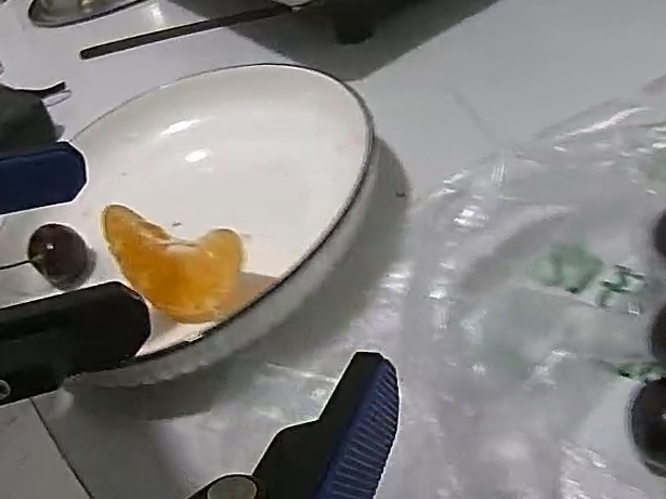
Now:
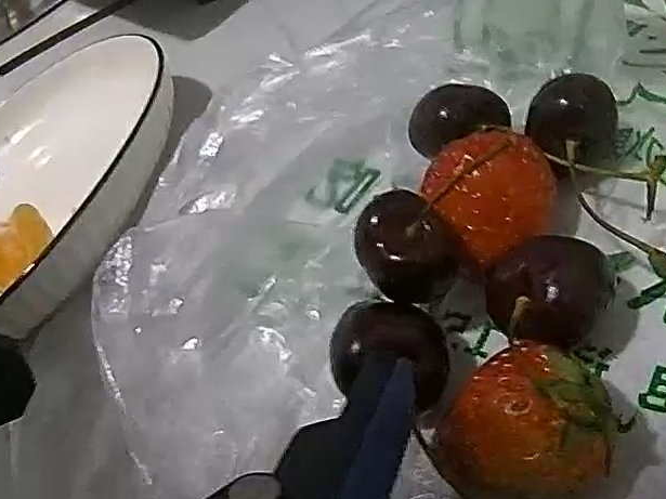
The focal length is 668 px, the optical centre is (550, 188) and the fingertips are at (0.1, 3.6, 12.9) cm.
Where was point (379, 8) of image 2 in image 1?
[601, 115]
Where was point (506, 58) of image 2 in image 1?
out of view
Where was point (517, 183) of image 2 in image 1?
out of view
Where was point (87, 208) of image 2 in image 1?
[321, 249]
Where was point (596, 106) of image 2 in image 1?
out of view
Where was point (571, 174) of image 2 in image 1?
out of view
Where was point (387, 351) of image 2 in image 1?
out of view
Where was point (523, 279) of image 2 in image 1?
out of view
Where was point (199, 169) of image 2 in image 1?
[457, 237]
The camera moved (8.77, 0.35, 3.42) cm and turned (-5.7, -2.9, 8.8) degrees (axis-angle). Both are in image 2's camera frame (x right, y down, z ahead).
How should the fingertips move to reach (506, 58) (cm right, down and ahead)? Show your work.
Same point in image 1: out of view, so can't triangulate
Depth ≈ 20.5 cm
Right of the camera = (x − centre x) × depth ÷ focal length = (506 − 550) × 20.5 ÷ 668 = -1.4 cm
Down from the camera = (y − centre y) × depth ÷ focal length = (58 − 188) × 20.5 ÷ 668 = -4.0 cm
From the fingertips = (right, down, depth) − fingertips = (-1.4, -4.0, 20.5) − (0.1, 3.6, 12.9) = (-1.5, -7.6, 7.6) cm
If I closed now, would that point be between the fingertips? no
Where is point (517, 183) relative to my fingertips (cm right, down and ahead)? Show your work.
Same point in image 1: out of view, so can't triangulate
Depth ≈ 15.9 cm
Right of the camera = (x − centre x) × depth ÷ focal length = (517 − 550) × 15.9 ÷ 668 = -0.8 cm
Down from the camera = (y − centre y) × depth ÷ focal length = (183 − 188) × 15.9 ÷ 668 = -0.1 cm
From the fingertips = (right, down, depth) − fingertips = (-0.8, -0.1, 15.9) − (0.1, 3.6, 12.9) = (-0.9, -3.7, 3.0) cm
If I closed now, would that point be between the fingertips? no
